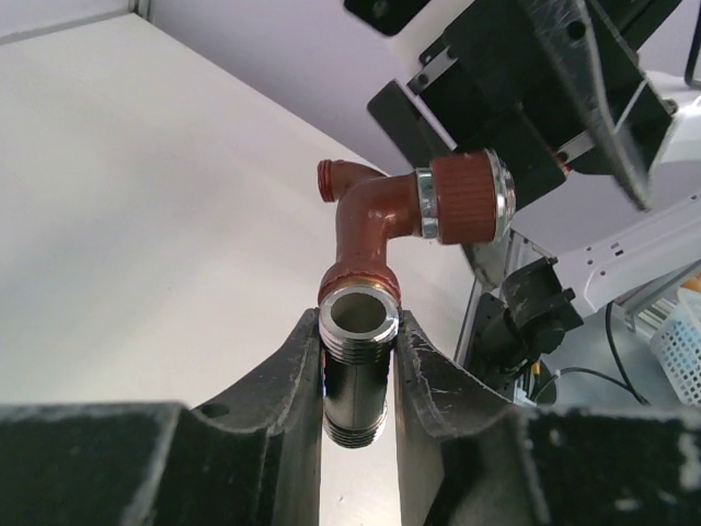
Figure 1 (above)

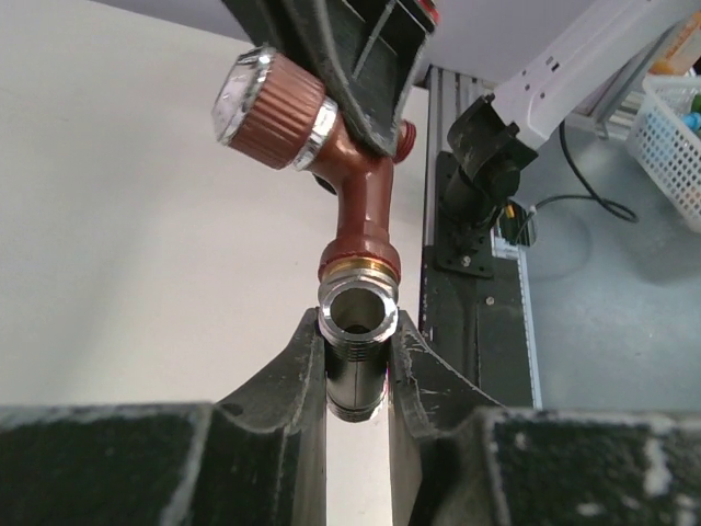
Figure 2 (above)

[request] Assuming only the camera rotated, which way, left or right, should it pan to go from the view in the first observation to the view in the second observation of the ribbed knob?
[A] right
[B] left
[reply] [A]
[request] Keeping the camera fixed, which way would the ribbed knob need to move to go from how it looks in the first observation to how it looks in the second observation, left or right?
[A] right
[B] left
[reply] [B]
